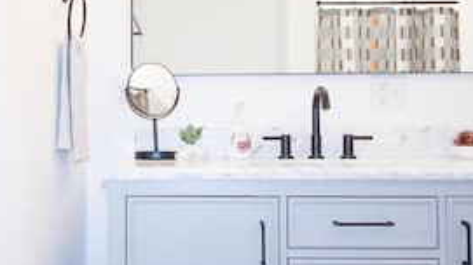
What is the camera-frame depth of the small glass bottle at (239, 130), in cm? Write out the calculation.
Opposite edges: (241, 101), (241, 158)
Real span parallel to the image plane: about 21.2 cm
Span in the image = 158 - 101 = 57 px
Focal length: about 490 px
Distance from the camera = focal length * real span / span in the image = 490 * 21.2 / 57 = 182.2 cm
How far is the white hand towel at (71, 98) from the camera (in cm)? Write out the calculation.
Opposite edges: (76, 36), (77, 161)
Real span parallel to the image plane: about 38.8 cm
Span in the image = sqrt((77 - 76)^2 + (161 - 36)^2) = 125 px
Distance from the camera = focal length * real span / span in the image = 490 * 38.8 / 125 = 152.1 cm
